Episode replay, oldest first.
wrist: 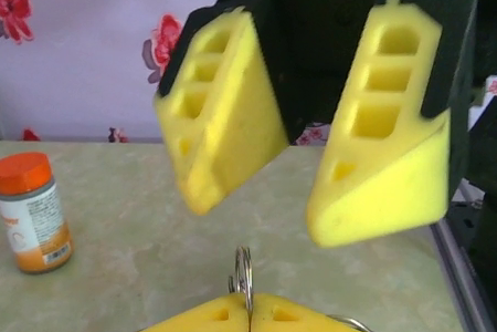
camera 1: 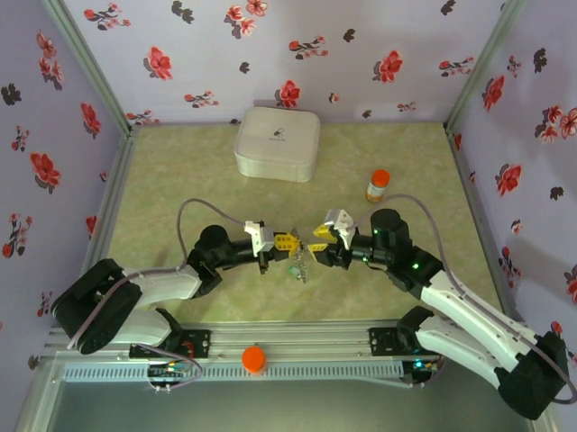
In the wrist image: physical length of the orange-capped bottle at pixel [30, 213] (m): 0.12
